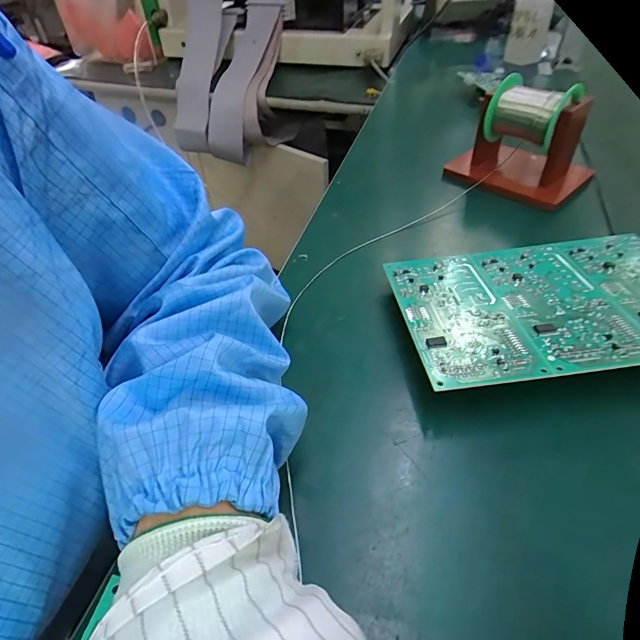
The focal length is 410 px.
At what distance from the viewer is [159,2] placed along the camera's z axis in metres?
1.109

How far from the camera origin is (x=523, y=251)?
357 millimetres

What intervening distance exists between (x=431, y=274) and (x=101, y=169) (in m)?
0.247

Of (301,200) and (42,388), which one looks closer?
(42,388)

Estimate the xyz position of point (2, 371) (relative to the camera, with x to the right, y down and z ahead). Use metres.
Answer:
(-0.129, 0.021, 0.167)

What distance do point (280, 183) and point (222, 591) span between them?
1.095 metres

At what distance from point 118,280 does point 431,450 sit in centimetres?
21.0

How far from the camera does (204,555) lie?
14.0cm

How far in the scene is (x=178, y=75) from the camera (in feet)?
3.622

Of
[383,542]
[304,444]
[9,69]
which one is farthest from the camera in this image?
[304,444]

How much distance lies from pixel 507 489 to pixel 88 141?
29.6cm

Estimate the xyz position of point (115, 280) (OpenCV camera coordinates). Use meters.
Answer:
(-0.115, -0.022, 0.231)

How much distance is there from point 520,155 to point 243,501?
0.528 m

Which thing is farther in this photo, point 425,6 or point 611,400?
point 425,6

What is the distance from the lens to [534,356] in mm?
264

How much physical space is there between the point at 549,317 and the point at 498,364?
0.066m

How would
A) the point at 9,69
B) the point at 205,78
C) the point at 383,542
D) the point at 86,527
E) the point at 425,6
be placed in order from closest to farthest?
1. the point at 9,69
2. the point at 86,527
3. the point at 383,542
4. the point at 205,78
5. the point at 425,6

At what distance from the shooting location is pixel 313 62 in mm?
1063

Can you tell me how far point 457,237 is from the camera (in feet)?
1.469

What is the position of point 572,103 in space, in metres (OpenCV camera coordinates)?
(0.251, -0.215, 0.408)

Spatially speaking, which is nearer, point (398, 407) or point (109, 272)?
point (109, 272)

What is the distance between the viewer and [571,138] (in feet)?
1.413

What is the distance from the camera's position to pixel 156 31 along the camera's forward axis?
1106 mm
